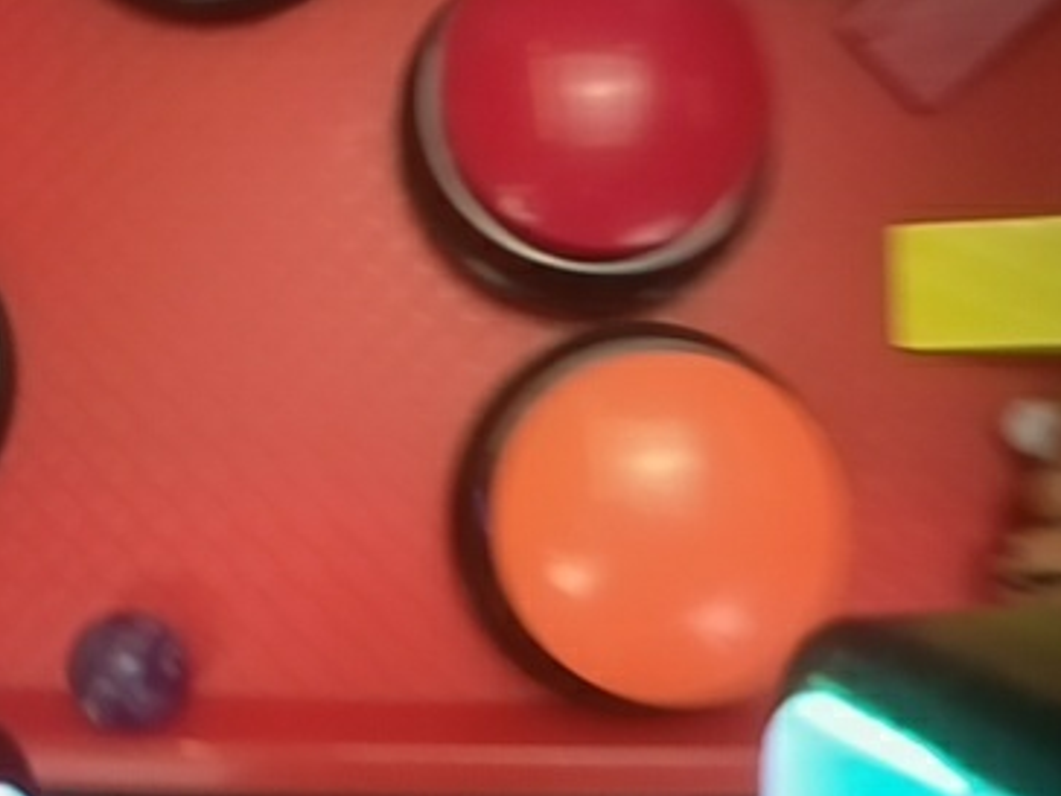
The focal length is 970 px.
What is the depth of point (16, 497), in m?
0.232
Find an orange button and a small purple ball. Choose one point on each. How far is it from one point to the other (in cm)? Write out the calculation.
Orange button: at (666, 488), depth ≈ 19.9 cm
Small purple ball: at (126, 669), depth ≈ 20.9 cm
Gap in the image plane ≈ 12.2 cm
Depth gap = 20.9 − 19.9 = 1.0 cm
Distance = √(gap in the image plane² + depth gap²) = √(12.2² + 1.0²) = 12.2 cm
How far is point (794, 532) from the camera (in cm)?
19.9
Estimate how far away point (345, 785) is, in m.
0.211
